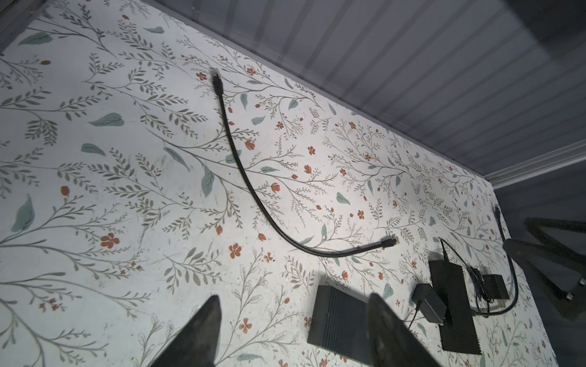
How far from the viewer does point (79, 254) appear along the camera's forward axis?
212 millimetres

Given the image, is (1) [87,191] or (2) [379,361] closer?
(2) [379,361]

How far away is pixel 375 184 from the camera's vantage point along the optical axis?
0.458m

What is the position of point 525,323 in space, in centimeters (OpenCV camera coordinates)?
(56.4, 31.5, 53.7)

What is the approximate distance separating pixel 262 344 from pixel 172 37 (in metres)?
0.429

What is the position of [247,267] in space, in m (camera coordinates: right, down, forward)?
(-0.057, 0.099, 0.281)

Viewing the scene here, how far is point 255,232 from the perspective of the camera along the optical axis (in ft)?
0.987

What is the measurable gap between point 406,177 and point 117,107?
1.813 feet

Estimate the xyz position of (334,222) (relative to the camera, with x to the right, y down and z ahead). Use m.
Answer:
(0.069, 0.061, 0.371)

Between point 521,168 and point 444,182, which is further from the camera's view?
point 521,168

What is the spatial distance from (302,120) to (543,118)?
612 mm

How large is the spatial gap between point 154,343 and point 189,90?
0.299 m

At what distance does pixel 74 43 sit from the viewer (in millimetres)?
276

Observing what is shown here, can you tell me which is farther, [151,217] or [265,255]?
[265,255]

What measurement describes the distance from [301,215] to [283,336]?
0.494 ft

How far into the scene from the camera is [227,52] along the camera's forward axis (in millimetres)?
393

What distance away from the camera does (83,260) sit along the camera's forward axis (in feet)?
0.695

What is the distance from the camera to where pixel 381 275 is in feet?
1.247

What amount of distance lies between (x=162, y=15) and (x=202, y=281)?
38.6 cm

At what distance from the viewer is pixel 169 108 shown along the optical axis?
30.5 cm

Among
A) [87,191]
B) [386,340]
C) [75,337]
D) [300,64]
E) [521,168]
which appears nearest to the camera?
[386,340]

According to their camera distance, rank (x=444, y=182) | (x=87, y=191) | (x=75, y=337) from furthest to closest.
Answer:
1. (x=444, y=182)
2. (x=87, y=191)
3. (x=75, y=337)

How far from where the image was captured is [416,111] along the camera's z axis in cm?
55.7
